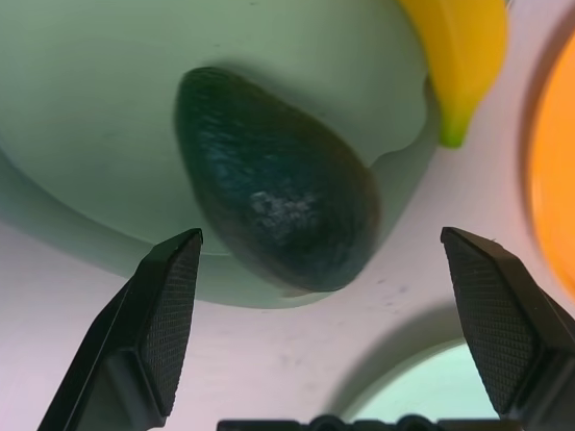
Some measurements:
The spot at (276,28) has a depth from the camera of 16.9 cm.
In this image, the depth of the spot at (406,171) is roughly 19.4 cm.
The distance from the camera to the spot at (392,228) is 19.6 cm.
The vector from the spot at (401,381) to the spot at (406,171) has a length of 10.9 cm.
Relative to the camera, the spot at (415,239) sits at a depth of 20.0 cm.
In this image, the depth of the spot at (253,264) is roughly 15.0 cm.
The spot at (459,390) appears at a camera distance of 22.6 cm.
